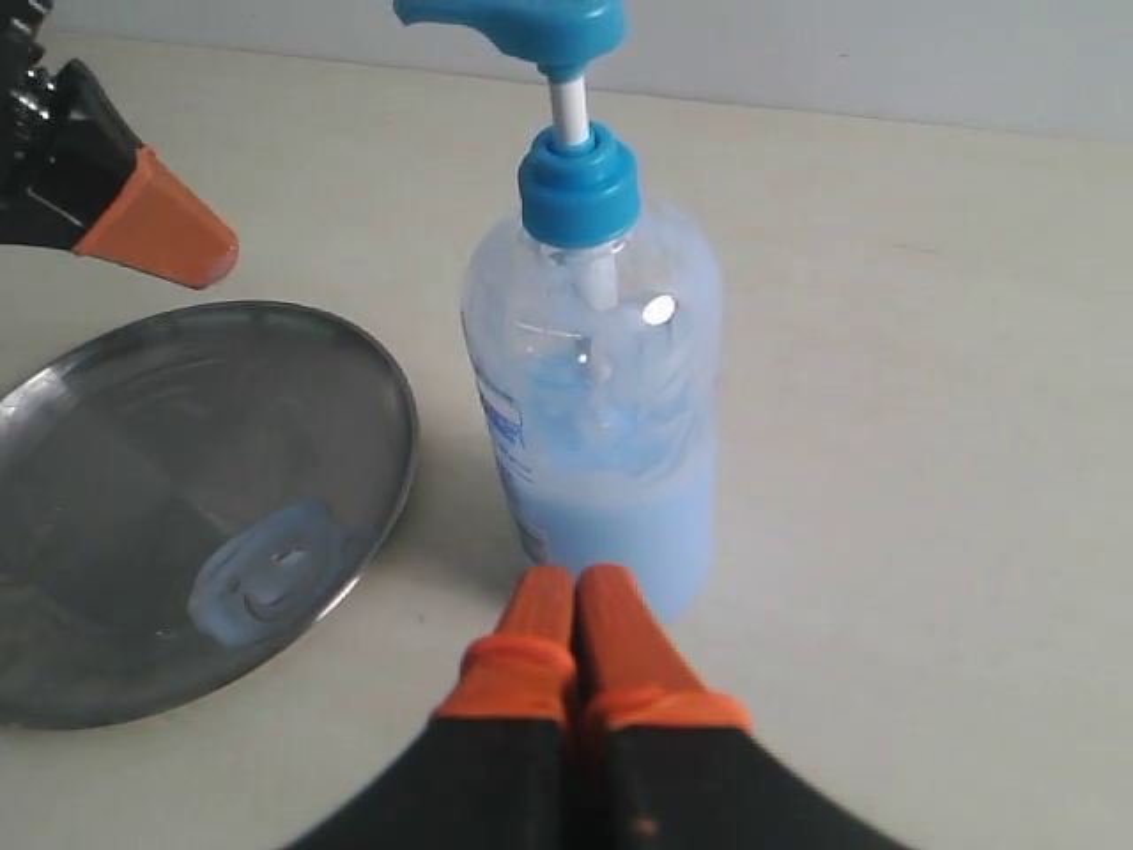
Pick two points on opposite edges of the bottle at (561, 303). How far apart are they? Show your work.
True size ≈ 8.4 cm
Endpoints: (463, 325), (719, 269)
Size in the image = √((719 − 463)² + (325 − 269)²) = 262 px
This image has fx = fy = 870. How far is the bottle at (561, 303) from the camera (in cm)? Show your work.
Depth = focal length × true size ÷ size in the image = 870 × 8.4 ÷ 262 = 27.9 cm
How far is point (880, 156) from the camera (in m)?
0.594
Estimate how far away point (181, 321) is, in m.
0.531
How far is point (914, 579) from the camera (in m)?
0.389
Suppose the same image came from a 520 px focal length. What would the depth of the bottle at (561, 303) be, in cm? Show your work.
Depth = focal length × true size ÷ size in the image = 520 × 8.4 ÷ 262 = 16.7 cm
